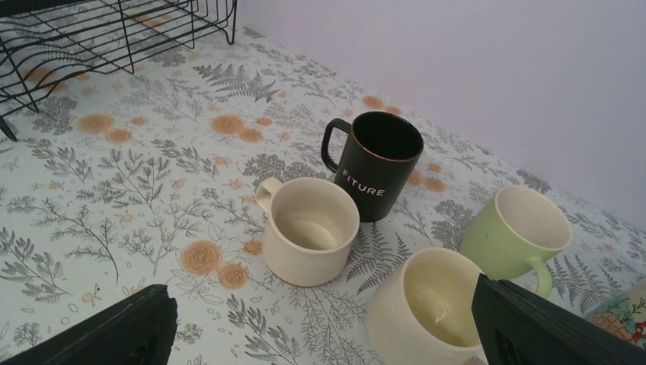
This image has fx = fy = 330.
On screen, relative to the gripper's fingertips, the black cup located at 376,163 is higher.
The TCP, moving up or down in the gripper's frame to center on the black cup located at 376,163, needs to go 0.052 metres down.
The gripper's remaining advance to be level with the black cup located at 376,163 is 0.243 metres.
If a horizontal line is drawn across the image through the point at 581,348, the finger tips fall above it.
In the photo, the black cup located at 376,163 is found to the right of the gripper.
